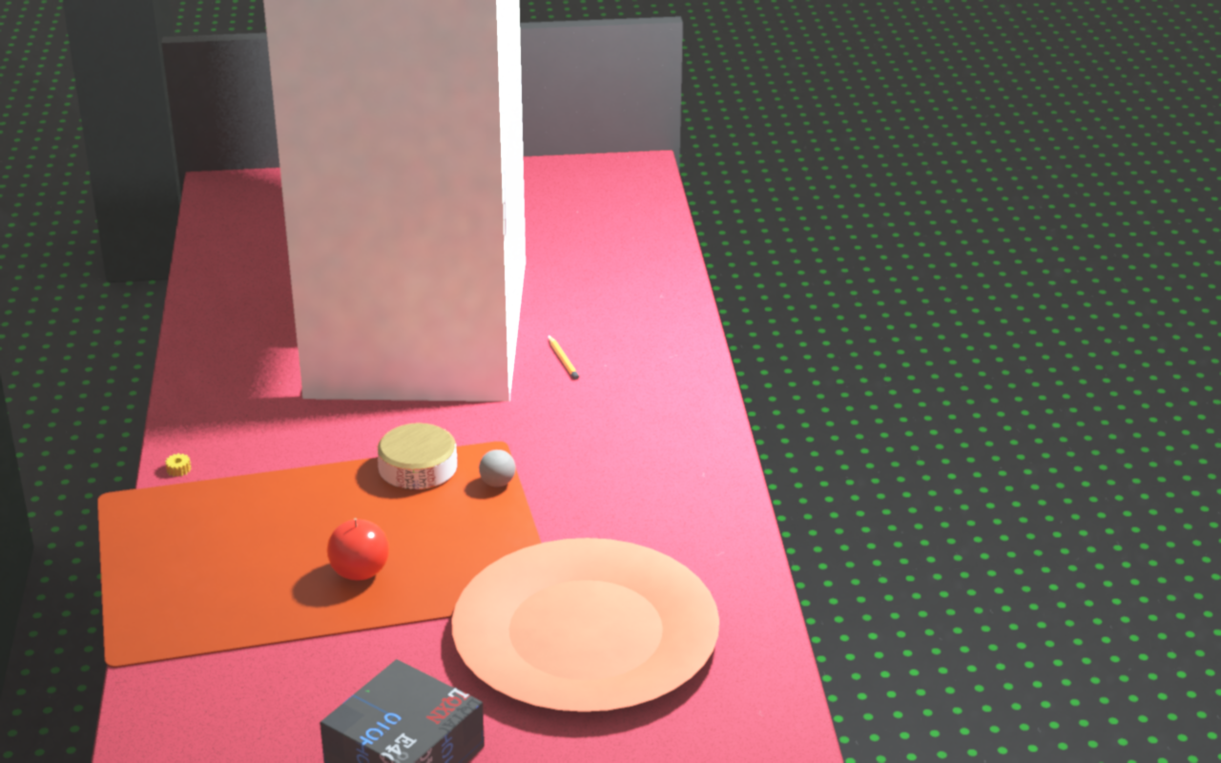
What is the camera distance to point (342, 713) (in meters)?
1.817

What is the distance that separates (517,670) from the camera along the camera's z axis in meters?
1.930

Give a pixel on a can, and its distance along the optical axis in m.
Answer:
[417, 456], 2.180 m

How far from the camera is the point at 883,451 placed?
337.7cm

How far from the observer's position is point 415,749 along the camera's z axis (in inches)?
70.04

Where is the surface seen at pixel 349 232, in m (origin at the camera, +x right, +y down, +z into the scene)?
(-0.285, -0.163, 2.220)

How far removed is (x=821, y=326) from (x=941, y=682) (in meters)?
0.970

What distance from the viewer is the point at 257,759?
1.847 metres

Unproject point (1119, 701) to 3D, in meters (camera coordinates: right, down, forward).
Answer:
(0.718, 0.452, 2.867)

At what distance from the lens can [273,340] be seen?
2.448 m

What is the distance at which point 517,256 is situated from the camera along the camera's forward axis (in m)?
2.591

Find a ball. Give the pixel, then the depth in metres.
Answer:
(497, 468), 2.168 metres

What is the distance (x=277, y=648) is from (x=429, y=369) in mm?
452

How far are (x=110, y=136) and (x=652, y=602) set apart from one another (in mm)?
2012

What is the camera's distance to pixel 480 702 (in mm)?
1829

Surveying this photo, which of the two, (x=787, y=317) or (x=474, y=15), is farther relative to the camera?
(x=787, y=317)

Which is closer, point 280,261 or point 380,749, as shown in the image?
point 380,749

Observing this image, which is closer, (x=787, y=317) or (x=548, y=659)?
(x=548, y=659)

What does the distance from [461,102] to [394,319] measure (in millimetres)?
282
